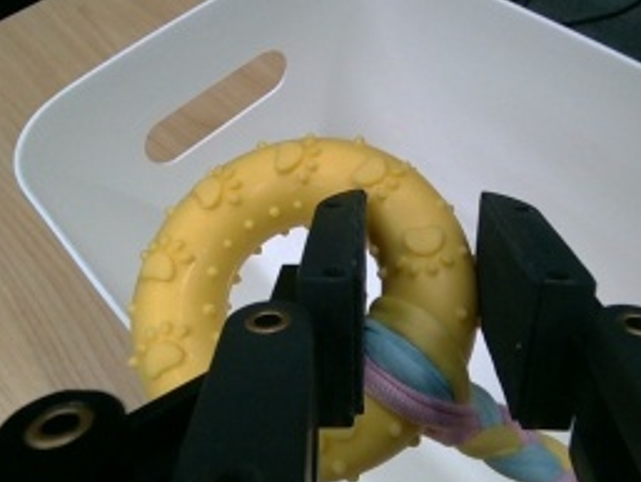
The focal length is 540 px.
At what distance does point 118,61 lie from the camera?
0.707 ft

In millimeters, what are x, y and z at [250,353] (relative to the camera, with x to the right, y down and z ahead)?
(-8, 14, 67)

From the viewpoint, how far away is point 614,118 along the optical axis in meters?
0.203

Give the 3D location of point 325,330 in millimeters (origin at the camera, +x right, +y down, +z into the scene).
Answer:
(1, 13, 77)

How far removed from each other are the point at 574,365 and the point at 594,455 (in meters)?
0.012

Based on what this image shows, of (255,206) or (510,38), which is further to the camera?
(510,38)

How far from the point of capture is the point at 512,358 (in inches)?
3.26

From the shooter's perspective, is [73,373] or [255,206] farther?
[73,373]

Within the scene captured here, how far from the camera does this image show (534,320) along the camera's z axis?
0.243 ft

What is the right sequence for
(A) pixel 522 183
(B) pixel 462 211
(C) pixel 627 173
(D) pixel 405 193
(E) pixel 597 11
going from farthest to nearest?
(E) pixel 597 11, (B) pixel 462 211, (A) pixel 522 183, (C) pixel 627 173, (D) pixel 405 193

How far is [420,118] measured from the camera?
295 mm

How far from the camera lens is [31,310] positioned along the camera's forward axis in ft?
1.111

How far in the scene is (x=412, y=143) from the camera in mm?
314

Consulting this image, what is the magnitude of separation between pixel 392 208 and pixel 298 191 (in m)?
0.020

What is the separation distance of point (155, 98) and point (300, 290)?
0.610ft

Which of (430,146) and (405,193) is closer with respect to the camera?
(405,193)

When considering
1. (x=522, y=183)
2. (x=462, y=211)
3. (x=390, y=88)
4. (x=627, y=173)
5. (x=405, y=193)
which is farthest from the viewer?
(x=462, y=211)

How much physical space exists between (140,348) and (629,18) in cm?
152.3

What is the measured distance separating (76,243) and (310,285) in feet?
0.410

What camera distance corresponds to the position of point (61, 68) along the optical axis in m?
0.449

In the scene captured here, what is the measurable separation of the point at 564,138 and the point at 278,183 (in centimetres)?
16.7

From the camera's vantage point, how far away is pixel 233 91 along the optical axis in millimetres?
414

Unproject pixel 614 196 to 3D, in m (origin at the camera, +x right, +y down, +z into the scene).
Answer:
(0.131, -0.020, 0.227)
